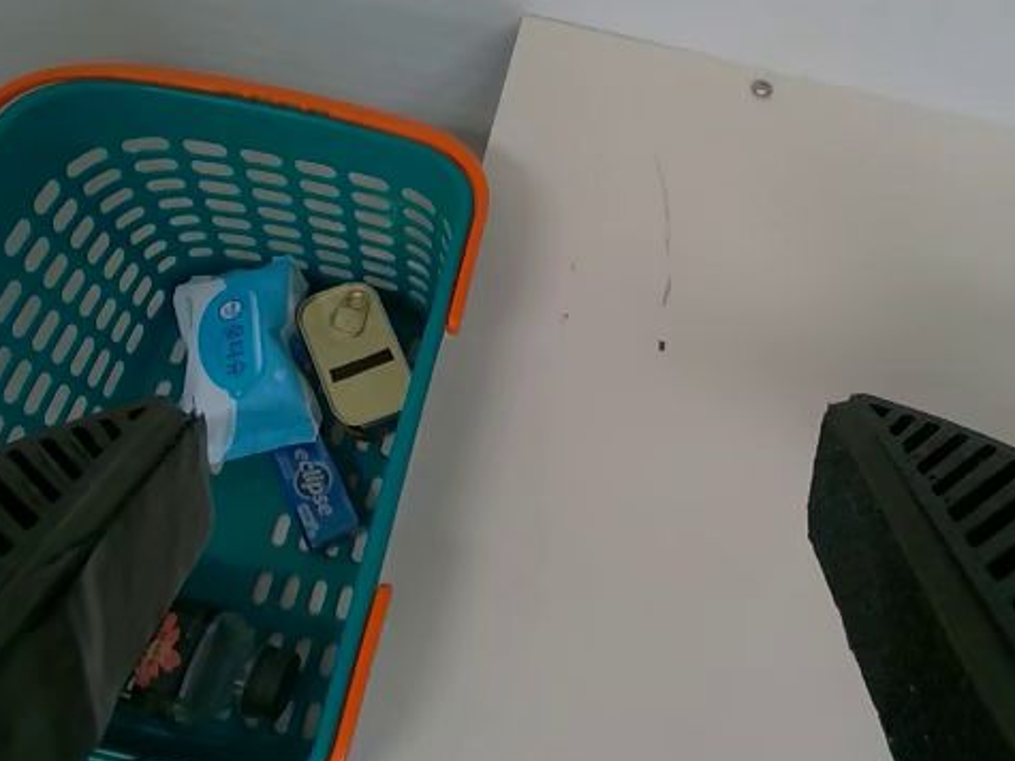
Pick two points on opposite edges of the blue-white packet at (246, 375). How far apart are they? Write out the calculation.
True size ≈ 12.5 cm
Edge pixels: (236, 272), (254, 452)
Size in pixels = √((254 - 236)² + (452 - 272)²) = 181 px
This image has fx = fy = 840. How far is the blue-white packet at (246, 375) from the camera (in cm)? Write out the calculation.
Distance = focal length · true size / size in pixels = 840 · 12.5 / 181 = 58.0 cm
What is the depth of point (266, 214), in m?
0.560
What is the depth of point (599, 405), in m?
0.468
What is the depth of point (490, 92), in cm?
64.7
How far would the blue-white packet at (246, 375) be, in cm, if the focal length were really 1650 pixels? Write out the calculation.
Distance = focal length · true size / size in pixels = 1650 · 12.5 / 181 = 114.0 cm
